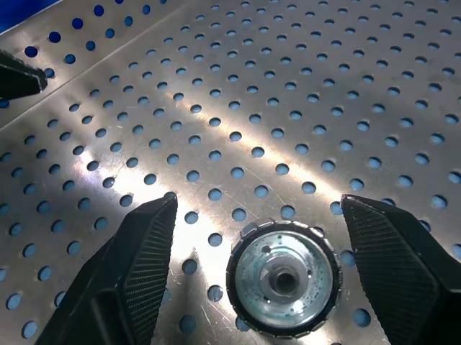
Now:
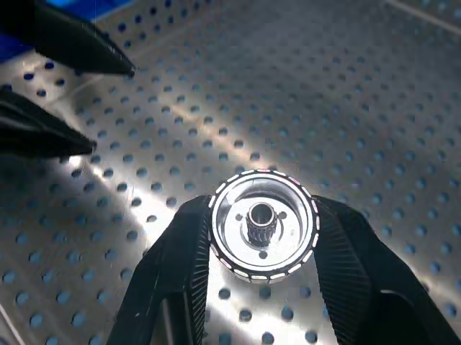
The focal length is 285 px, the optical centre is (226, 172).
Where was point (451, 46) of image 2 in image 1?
out of view
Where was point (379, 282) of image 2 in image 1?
on the gripper
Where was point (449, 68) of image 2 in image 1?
out of view
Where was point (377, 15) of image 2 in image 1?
out of view
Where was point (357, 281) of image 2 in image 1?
on the gripper
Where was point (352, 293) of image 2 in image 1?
on the gripper
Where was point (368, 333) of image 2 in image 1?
on the gripper
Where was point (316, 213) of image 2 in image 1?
on the gripper
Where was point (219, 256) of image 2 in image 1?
on the gripper
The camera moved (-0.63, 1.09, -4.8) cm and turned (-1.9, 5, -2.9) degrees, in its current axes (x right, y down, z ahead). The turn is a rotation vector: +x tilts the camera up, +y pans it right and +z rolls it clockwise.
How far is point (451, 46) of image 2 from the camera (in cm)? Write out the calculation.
Same point in image 1: out of view, so can't triangulate
Estimated depth ≈ 27.3 cm
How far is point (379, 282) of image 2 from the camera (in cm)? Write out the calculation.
Same point in image 1: it moves with the camera, so can't triangulate
Estimated depth ≈ 5.8 cm
